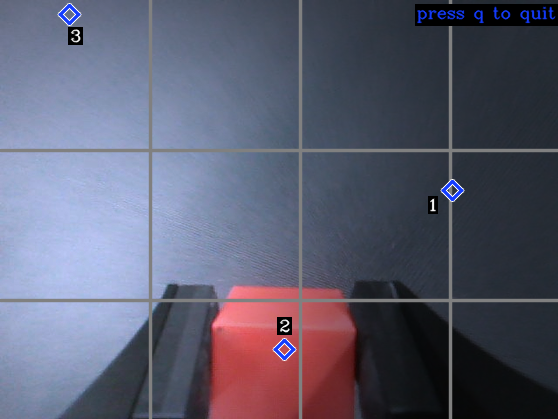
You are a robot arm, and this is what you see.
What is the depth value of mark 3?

30.9 centimeters.

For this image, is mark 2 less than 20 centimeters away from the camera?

Yes.

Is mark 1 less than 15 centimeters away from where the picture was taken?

No.

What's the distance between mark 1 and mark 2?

17.4 centimeters.

